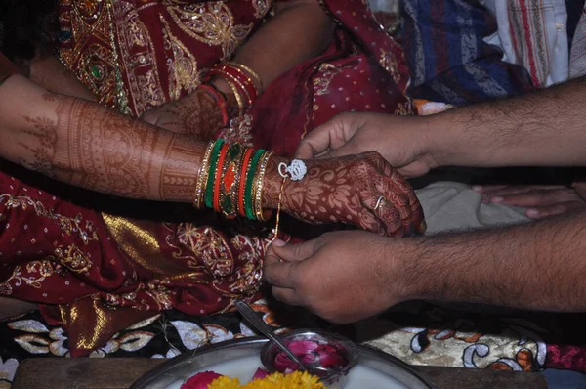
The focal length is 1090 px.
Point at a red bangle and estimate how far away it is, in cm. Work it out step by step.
Pixel: (219, 177)
Edges: (215, 210), (224, 144)
Size in the image = √((224 - 215)² + (210 - 144)²) = 67 px
Physical size ≈ 6.1 cm
Distance = focal length × physical size / size in the image = 1090 × 6.1 / 67 = 99.2 cm
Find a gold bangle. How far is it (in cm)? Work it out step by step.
Pixel: (230, 188)
Edges: (227, 217), (235, 143)
Size in the image = √((235 - 227)² + (217 - 143)²) = 74 px
Physical size ≈ 6.9 cm
Distance = focal length × physical size / size in the image = 1090 × 6.9 / 74 = 101.6 cm
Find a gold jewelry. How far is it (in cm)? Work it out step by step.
Pixel: (202, 177)
Edges: (196, 207), (210, 142)
Size in the image = √((210 - 196)² + (207 - 142)²) = 66 px
Physical size ≈ 6.1 cm
Distance = focal length × physical size / size in the image = 1090 × 6.1 / 66 = 100.7 cm
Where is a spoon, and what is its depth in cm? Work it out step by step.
Pixel: (266, 330)
Edges: (234, 300), (307, 370)
Size in the image = √((307 - 234)² + (370 - 300)²) = 101 px
Physical size ≈ 8.1 cm
Distance = focal length × physical size / size in the image = 1090 × 8.1 / 101 = 87.4 cm
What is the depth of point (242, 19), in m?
1.274
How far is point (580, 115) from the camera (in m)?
1.019
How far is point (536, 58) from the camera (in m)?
1.393
